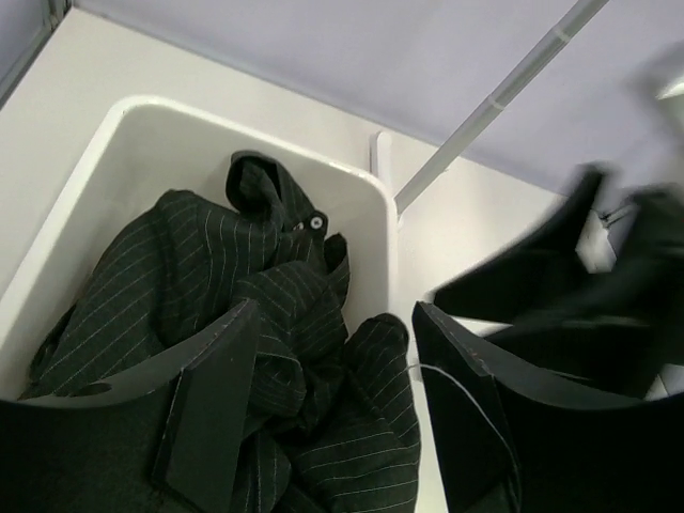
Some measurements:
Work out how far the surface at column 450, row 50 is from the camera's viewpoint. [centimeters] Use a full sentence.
The depth of the surface at column 450, row 50 is 67.8 centimeters.
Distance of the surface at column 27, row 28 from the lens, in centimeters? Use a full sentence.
The z-distance from the camera to the surface at column 27, row 28 is 55.4 centimeters.
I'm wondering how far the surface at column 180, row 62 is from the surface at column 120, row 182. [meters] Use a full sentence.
The distance from the surface at column 120, row 182 to the surface at column 180, row 62 is 0.359 meters.
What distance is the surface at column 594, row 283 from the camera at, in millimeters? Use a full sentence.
The surface at column 594, row 283 has a depth from the camera of 171 millimeters.
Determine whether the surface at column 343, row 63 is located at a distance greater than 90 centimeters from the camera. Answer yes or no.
No.
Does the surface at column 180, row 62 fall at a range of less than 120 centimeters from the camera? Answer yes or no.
Yes.
